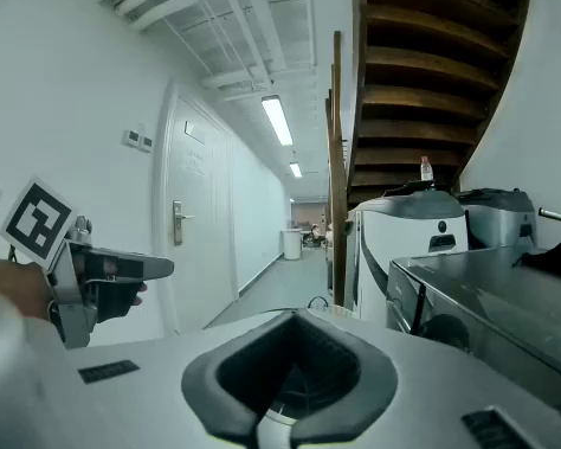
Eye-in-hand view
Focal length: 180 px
[request] Which one is deeper in the image, the surface at x=352, y=194 or the surface at x=452, y=136?
[reply] surface at x=352, y=194
[request] Please report the distance between the lens and the surface at x=150, y=216. [m] Roughly is fine. Number only.
[reply] 1.07
[request] Camera distance of the surface at x=434, y=130 in m? Roughly is fine. Number only.
[reply] 1.07
